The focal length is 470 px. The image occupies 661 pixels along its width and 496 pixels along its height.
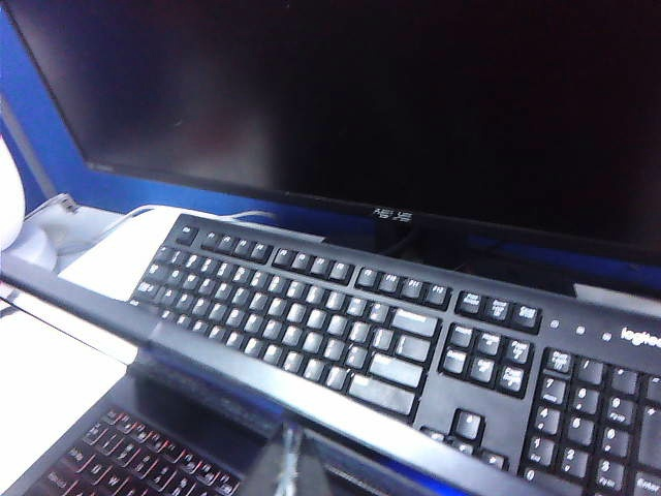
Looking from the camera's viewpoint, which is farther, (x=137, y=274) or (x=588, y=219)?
(x=137, y=274)

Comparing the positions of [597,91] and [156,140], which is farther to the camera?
[156,140]

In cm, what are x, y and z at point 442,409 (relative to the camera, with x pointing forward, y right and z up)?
(31.8, 7.2, -11.0)

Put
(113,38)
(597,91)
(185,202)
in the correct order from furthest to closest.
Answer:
(185,202) > (113,38) > (597,91)

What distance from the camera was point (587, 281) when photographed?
16.90 inches

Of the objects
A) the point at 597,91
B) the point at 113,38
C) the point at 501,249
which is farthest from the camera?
the point at 501,249

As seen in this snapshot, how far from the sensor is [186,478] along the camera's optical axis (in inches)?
12.39

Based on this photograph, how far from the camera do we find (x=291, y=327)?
0.378 meters

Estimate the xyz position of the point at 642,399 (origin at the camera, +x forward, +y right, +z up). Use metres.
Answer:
(0.288, 0.187, -0.093)

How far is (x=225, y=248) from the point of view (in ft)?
1.441

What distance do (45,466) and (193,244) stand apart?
0.695 ft

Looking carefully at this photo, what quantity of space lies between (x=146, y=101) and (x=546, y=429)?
1.171 ft

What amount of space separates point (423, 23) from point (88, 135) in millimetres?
322

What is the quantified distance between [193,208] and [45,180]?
0.346 metres

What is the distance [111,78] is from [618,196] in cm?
34.7

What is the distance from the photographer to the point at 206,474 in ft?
1.035

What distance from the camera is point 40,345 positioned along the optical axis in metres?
0.456

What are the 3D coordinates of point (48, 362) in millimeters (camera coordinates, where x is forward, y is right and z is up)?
(437, -267, -107)

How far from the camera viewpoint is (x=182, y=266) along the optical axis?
0.445 meters

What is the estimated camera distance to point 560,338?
320 mm

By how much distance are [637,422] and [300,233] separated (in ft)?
1.240

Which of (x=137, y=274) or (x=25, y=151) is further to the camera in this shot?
(x=25, y=151)

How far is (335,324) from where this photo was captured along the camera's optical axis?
0.368 meters
